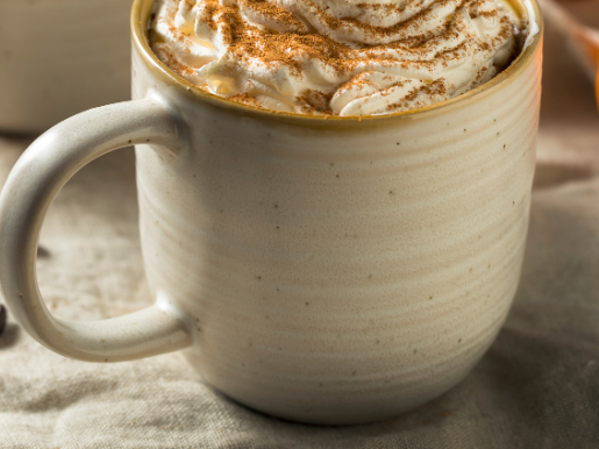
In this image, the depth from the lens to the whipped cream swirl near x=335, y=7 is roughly 0.298 metres.
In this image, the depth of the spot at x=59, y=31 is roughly 0.390 metres.
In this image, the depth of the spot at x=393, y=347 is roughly 0.298 metres.
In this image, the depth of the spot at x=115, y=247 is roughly 0.380 metres.
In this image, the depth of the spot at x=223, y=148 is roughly 0.279 metres.
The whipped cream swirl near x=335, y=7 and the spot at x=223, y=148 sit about 0.038 metres from each other.
